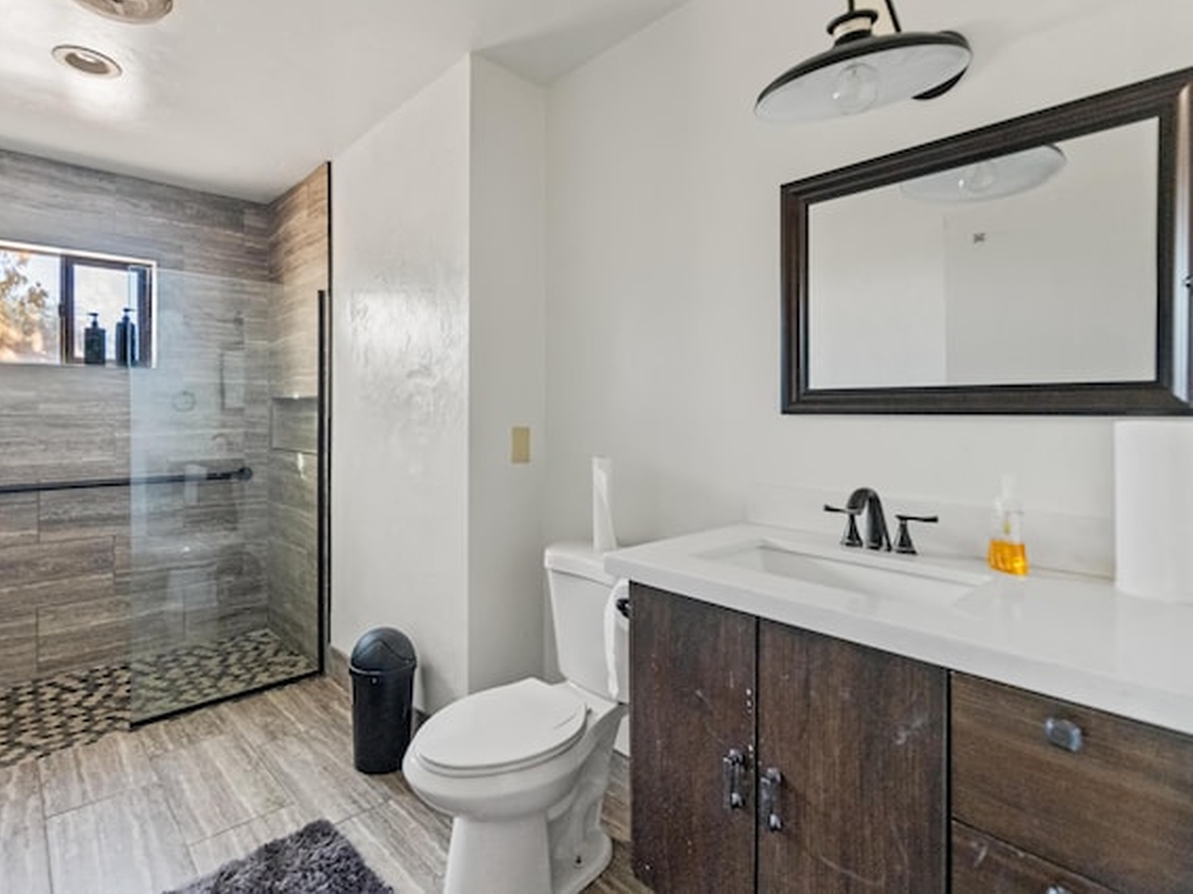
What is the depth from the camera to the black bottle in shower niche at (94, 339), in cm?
310.0
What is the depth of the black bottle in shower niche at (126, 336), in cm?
315.0
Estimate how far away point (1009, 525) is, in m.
1.30
